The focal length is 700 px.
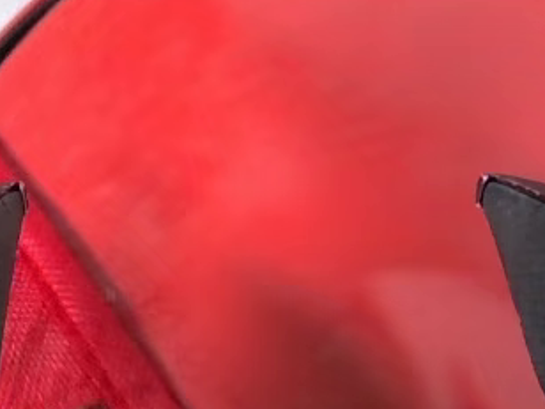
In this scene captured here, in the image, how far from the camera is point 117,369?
154 mm

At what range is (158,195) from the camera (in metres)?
0.174

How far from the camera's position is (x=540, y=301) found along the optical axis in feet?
0.319

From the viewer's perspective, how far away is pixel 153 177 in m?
0.176

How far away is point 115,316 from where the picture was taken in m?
0.162
